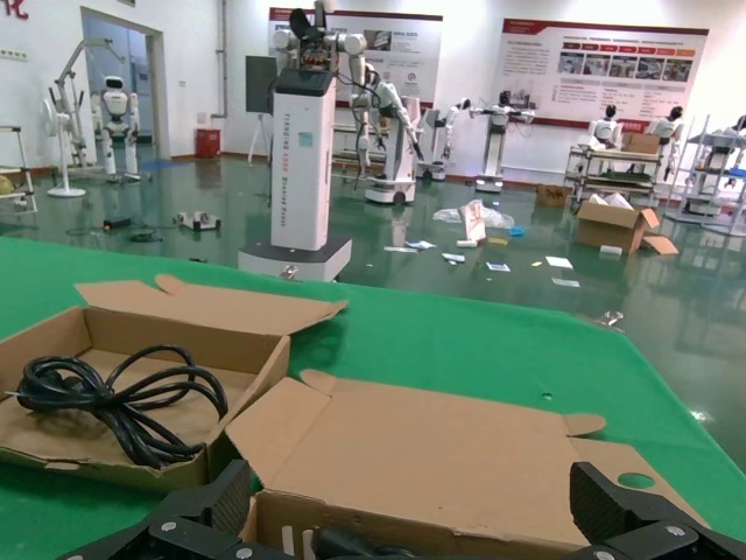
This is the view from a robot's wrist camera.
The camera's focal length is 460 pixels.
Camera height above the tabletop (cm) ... 28.8
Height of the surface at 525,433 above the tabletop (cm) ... 1.7
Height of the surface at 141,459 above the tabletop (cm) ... 2.8
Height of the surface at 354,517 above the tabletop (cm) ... 5.3
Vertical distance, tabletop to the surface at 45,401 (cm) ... 3.5
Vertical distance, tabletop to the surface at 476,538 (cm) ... 5.4
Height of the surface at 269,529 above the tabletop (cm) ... 3.5
